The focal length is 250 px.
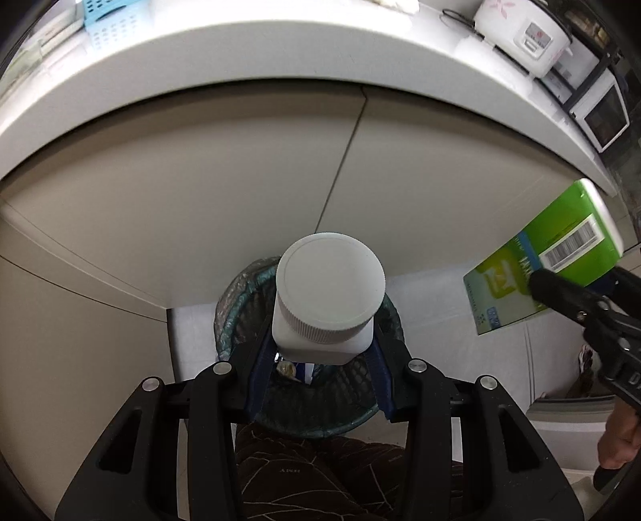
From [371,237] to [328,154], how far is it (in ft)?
0.798

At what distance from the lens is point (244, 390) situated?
69 millimetres

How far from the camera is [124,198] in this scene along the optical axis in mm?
184

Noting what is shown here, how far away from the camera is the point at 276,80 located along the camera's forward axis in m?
0.130

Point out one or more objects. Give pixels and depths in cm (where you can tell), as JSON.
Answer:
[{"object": "white bottle", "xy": [329, 296], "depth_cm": 7.6}, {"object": "carton", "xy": [532, 269]}, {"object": "dark green mesh bin", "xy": [236, 305]}]

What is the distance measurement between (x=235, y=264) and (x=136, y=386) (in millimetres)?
388

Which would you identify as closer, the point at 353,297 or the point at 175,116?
the point at 353,297

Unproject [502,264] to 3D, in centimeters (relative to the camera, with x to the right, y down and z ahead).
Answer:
(11.6, 0.0, 12.3)

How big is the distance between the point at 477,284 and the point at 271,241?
28.9 centimetres

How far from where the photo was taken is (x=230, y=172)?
0.668ft

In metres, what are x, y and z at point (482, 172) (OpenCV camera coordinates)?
(0.221, -0.122, 0.261)

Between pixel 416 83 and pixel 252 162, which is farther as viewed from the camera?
pixel 252 162

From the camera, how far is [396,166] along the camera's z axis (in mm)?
241

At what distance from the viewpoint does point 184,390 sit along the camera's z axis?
6.9 cm

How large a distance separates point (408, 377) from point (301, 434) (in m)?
0.314

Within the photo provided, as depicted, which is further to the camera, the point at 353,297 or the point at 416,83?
the point at 416,83

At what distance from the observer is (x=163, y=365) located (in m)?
0.567

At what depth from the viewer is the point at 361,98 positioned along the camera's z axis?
151mm
